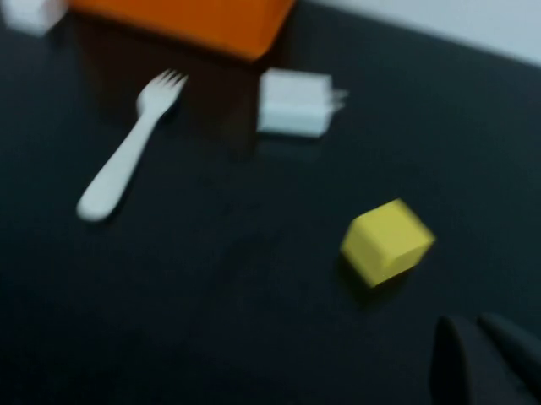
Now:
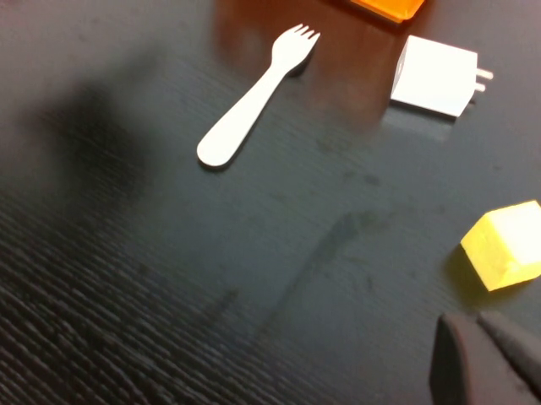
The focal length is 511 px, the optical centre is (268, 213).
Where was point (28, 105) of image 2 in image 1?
out of view
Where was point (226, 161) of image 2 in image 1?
[108, 214]
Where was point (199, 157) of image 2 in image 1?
[79, 215]
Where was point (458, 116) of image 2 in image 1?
[320, 136]
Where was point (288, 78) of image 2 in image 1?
[161, 123]
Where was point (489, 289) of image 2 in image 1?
[372, 286]
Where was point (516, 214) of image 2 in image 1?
[380, 215]
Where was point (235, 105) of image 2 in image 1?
[112, 157]
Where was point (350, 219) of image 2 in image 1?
[239, 246]
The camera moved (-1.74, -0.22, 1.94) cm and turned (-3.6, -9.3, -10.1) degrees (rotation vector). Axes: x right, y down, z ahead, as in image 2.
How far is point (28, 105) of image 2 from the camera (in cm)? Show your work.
Same point in image 1: out of view, so can't triangulate
Depth ≈ 34.2 cm
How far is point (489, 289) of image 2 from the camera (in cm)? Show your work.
Same point in image 1: (372, 286)
Lens distortion: small
With the camera's turn undone = (372, 286) rotated by (3.6, 9.3, 10.1) degrees = (448, 281)
Parallax in x = 448 - 489 = -41 px
Pixels from centre = 448 - 268 = 180 px
Depth = (focal length · move right - pixels from centre · move ahead) / parallax = (511 · (-1.74) - 180 · 1.94) / (-41) = (-889.14 - 349.2) / (-41) = -1238.34 / (-41) = 30.2 cm
